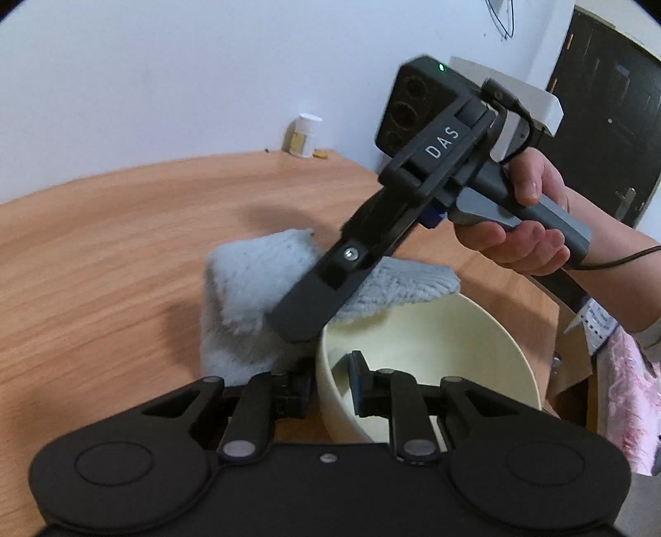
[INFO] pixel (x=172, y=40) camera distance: 25.5 cm
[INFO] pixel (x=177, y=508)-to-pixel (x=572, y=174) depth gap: 118.9 cm
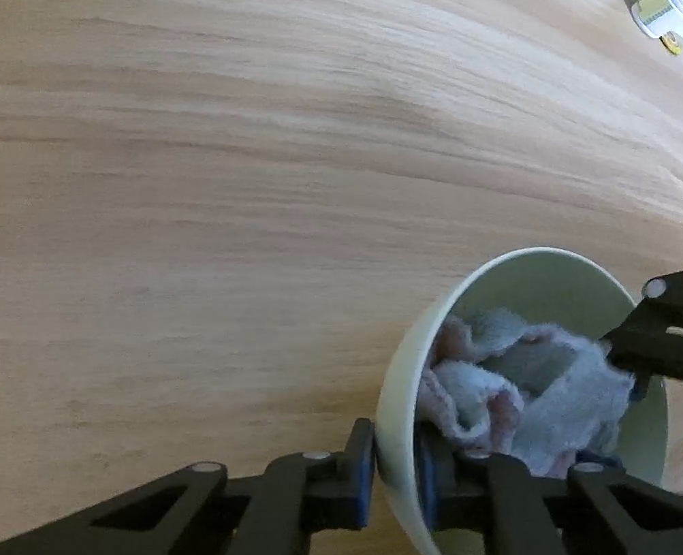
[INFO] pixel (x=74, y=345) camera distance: 15.1 cm
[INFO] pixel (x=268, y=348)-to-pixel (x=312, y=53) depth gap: 4.9 cm
